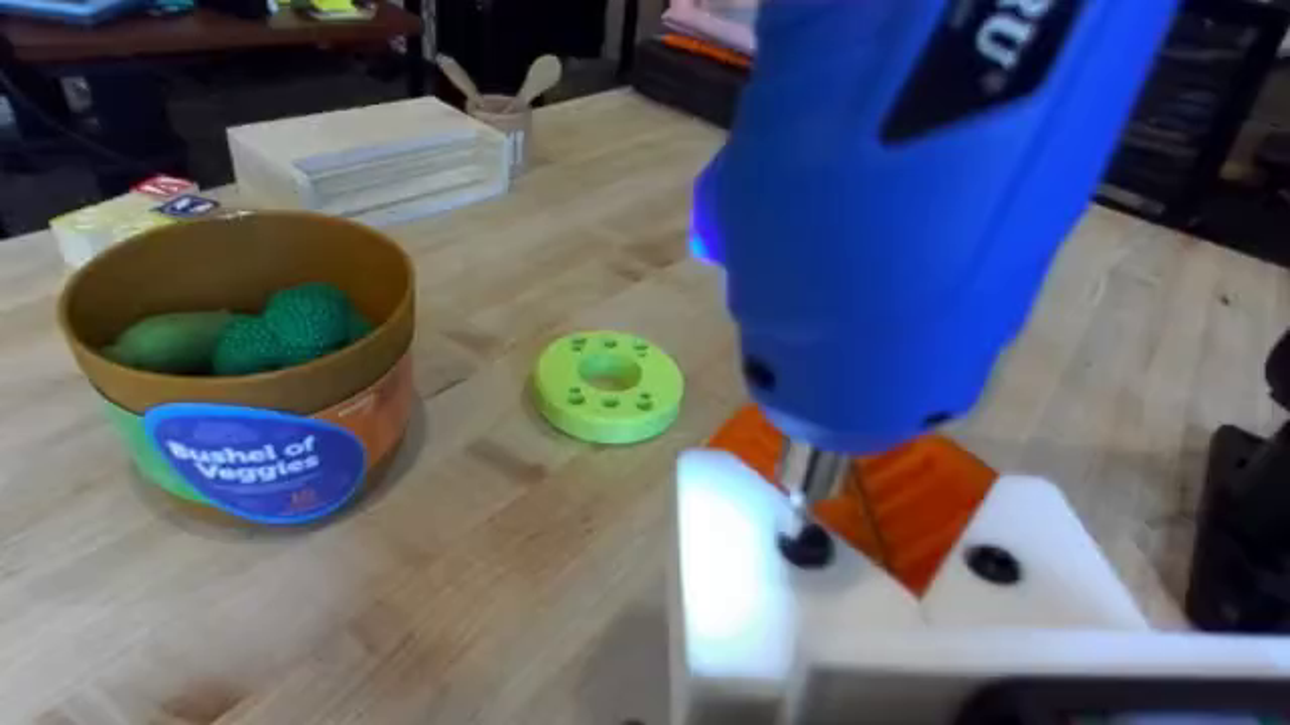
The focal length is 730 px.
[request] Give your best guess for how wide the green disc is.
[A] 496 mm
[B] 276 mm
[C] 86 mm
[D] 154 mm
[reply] [C]
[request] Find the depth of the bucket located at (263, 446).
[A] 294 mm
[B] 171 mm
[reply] [A]
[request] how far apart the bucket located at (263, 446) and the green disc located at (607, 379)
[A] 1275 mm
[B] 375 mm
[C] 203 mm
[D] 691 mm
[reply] [C]
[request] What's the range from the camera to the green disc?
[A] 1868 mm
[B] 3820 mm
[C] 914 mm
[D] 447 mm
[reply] [D]
